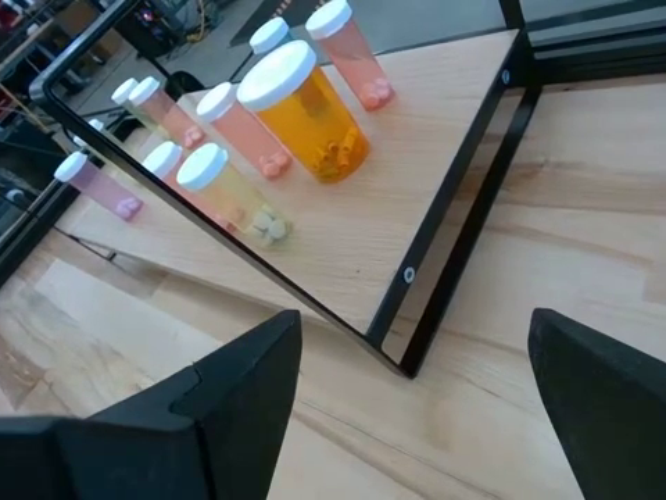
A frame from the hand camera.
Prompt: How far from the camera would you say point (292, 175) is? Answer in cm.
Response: roughly 25.9cm

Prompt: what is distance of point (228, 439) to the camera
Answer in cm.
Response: roughly 7.0cm

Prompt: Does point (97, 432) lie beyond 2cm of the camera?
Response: yes

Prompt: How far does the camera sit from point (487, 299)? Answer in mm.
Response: roughly 217mm

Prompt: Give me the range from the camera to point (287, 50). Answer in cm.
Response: roughly 21.0cm

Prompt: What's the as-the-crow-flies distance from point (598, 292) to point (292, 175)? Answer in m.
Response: roughly 0.165m

